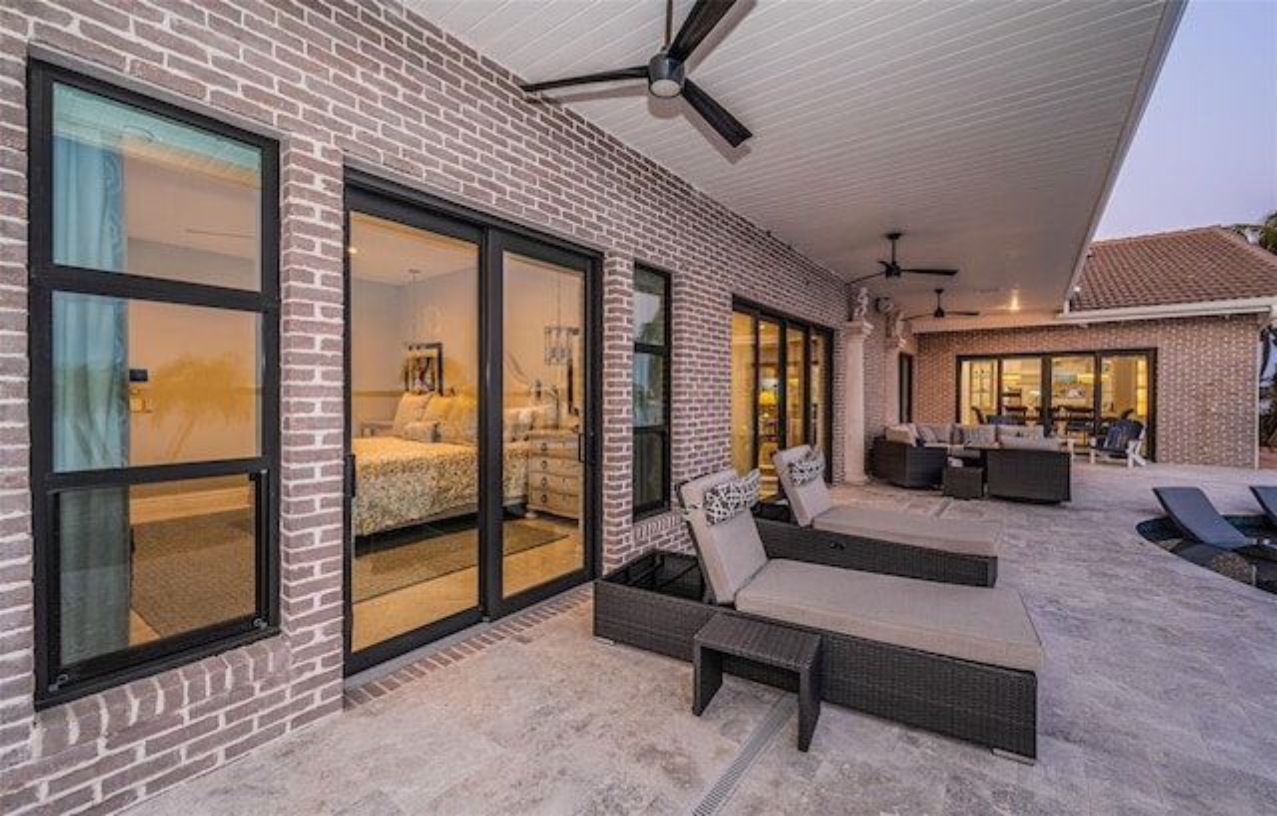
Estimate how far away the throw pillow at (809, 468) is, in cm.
452.3
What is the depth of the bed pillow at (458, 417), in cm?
380.5
